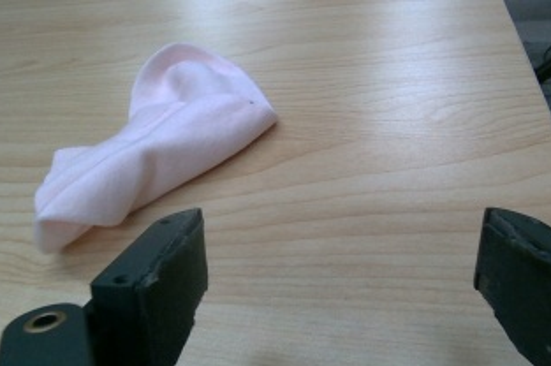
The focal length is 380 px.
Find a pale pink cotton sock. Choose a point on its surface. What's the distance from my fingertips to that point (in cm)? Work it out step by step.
Where the fingertips would meet: pixel (340, 240), depth ≈ 11.2 cm
Pale pink cotton sock: pixel (201, 109), depth ≈ 17.6 cm
Forward = object depth - fingertip depth = 17.6 - 11.2 = 6.4 cm
Right of the fingertips ≈ -5.9 cm
Down from the fingertips ≈ -5.6 cm
Straight-line distance = √(forward² + right² + down²) = √(6.4² + (-5.9)² + (-5.6)²) = 10.4 cm
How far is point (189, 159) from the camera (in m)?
0.170
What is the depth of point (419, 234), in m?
0.141
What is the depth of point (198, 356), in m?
0.122
